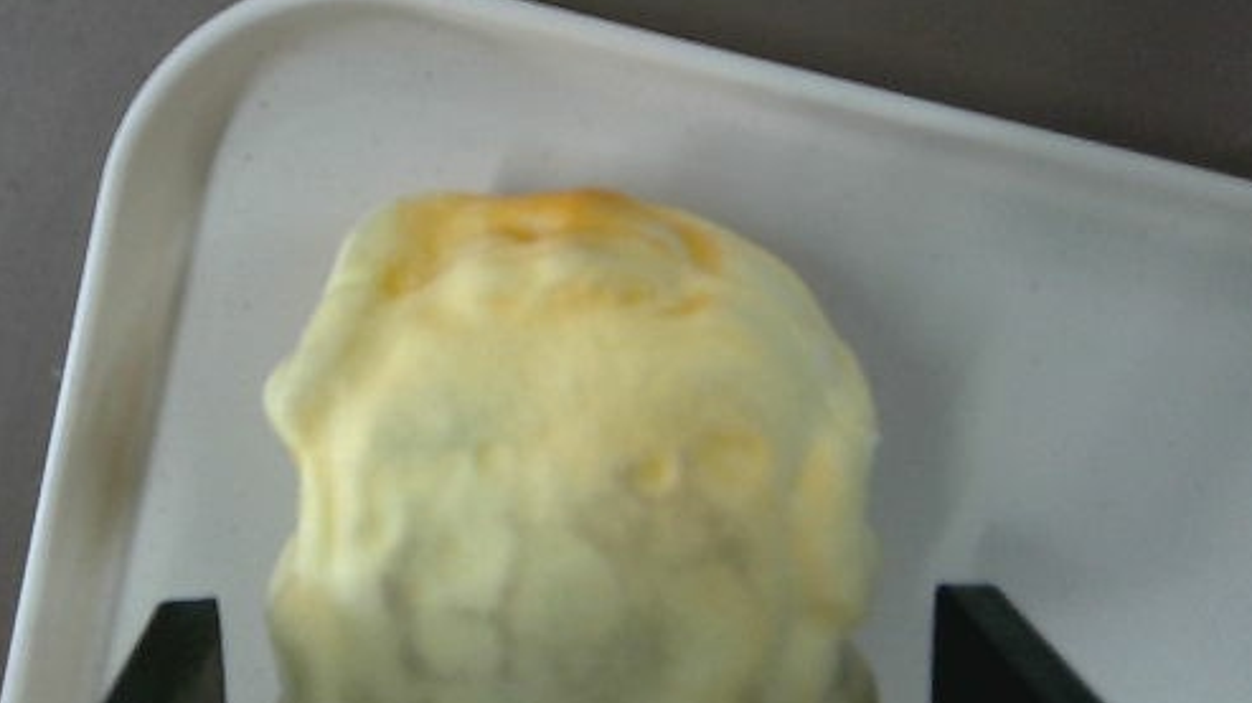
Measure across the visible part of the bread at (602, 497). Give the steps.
Physical size ≈ 6.0 cm
Opposite edges: (302, 501), (865, 494)
Size in pixels = √((865 - 302)² + (501 - 494)²) = 563 px
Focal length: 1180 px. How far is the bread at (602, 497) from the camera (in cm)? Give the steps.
Distance = focal length × physical size / size in pixels = 1180 × 6.0 / 563 = 12.6 cm
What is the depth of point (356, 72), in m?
0.152
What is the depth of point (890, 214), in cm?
15.3
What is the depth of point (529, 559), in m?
0.120
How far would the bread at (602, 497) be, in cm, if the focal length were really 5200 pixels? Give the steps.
Distance = focal length × physical size / size in pixels = 5200 × 6.0 / 563 = 55.4 cm
